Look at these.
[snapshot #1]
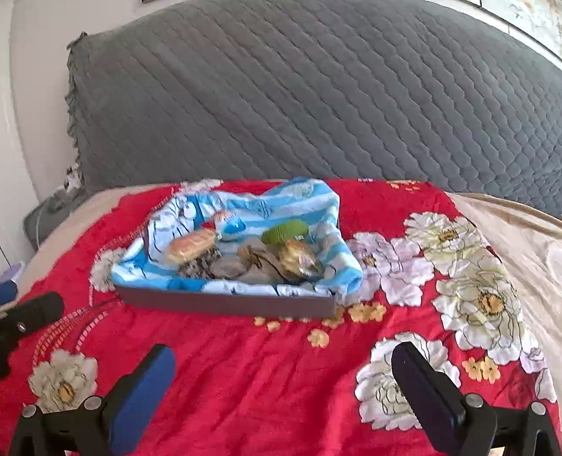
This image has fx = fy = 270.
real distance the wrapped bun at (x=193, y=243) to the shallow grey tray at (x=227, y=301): 11 centimetres.
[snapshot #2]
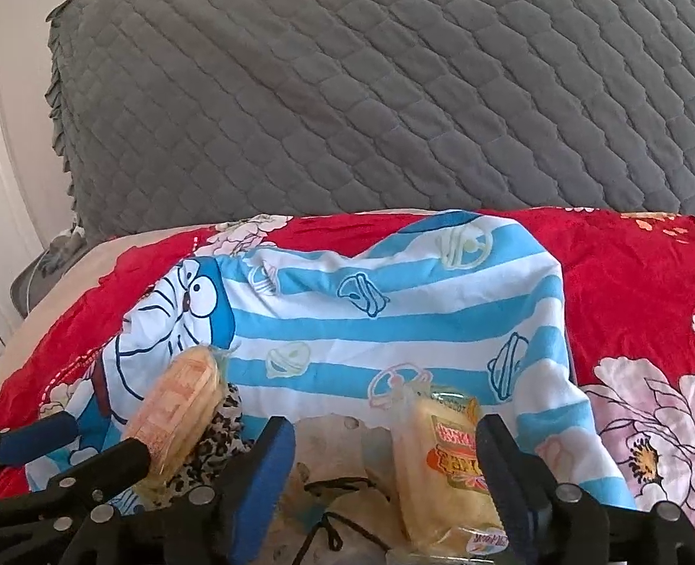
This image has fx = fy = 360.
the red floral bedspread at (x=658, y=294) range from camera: 20 centimetres.
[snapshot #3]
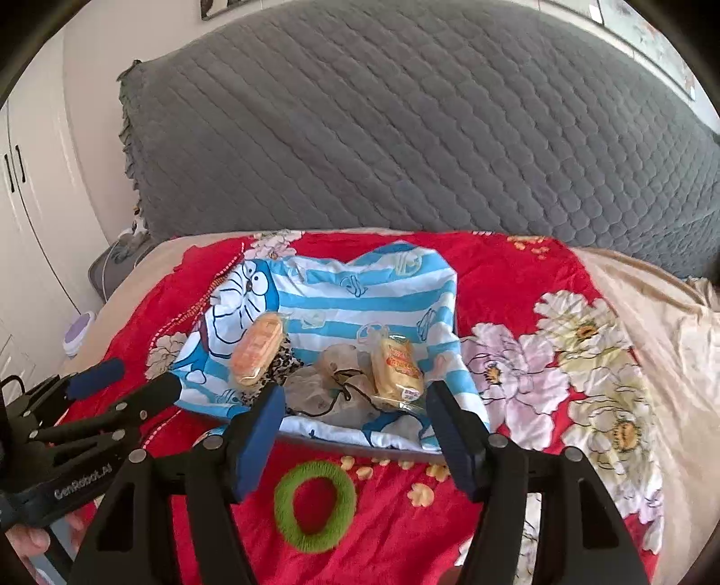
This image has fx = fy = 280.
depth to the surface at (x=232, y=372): 26 centimetres.
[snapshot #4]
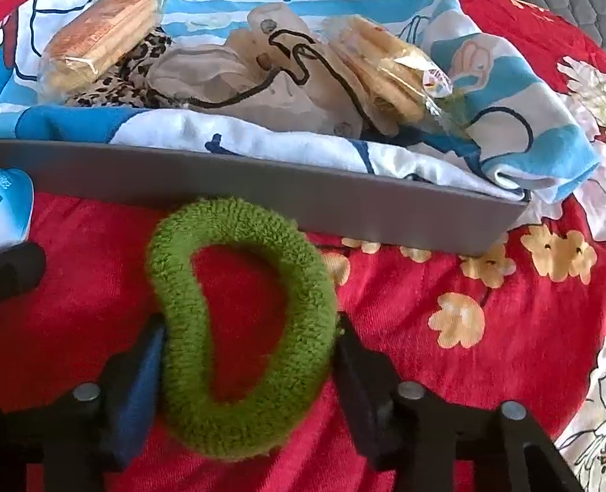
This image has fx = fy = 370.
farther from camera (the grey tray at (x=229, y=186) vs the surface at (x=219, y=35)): The surface at (x=219, y=35).
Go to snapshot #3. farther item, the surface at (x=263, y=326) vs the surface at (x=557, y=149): The surface at (x=557, y=149).
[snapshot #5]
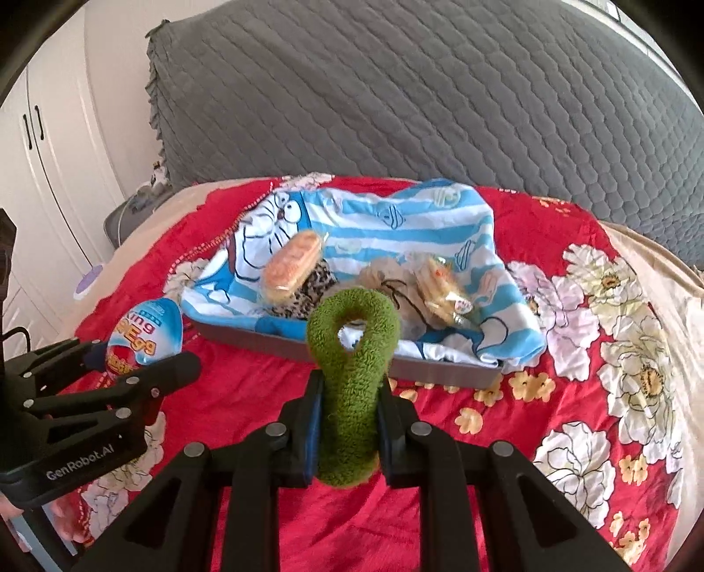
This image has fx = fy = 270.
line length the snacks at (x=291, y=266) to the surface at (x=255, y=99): 51 centimetres.
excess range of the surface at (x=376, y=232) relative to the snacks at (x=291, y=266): 10 centimetres.
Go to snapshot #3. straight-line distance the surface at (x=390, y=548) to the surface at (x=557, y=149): 68 centimetres.
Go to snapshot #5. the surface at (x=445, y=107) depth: 40 centimetres.
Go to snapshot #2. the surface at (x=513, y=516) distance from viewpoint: 7 centimetres.
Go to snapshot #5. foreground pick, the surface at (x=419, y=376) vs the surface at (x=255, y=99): The surface at (x=419, y=376).
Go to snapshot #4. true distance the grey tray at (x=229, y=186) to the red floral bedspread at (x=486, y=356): 11 centimetres.
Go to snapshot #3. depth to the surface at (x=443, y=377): 22 centimetres.
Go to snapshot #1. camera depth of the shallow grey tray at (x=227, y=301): 29 centimetres.
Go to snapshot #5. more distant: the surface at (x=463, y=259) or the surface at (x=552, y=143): The surface at (x=552, y=143).
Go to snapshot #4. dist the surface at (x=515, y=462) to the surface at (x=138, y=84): 18 centimetres.
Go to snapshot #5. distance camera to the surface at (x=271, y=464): 6 centimetres.
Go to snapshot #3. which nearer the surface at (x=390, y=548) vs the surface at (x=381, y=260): The surface at (x=390, y=548).
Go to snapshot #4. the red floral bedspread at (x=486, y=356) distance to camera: 12 centimetres.
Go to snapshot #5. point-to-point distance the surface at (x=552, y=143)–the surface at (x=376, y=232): 46 centimetres.
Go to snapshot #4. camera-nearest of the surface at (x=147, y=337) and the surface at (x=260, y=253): The surface at (x=147, y=337).
